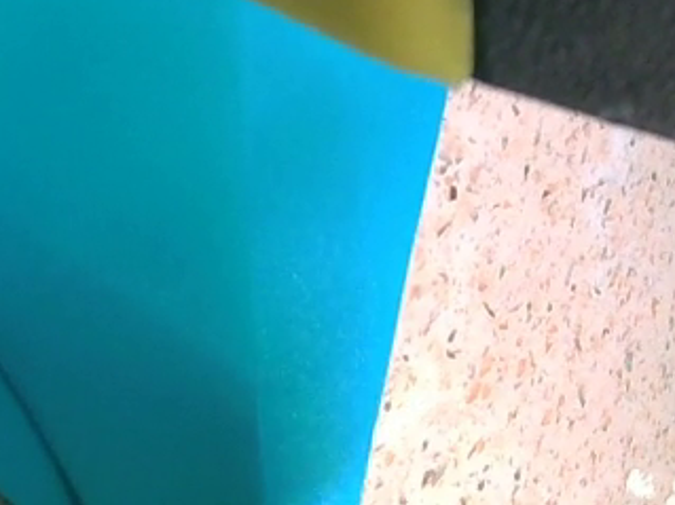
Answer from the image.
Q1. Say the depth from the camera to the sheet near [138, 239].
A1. 7.6 centimetres

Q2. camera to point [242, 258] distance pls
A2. 8.7 centimetres

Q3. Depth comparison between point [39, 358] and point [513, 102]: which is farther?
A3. point [513, 102]

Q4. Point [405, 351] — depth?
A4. 11.6 centimetres

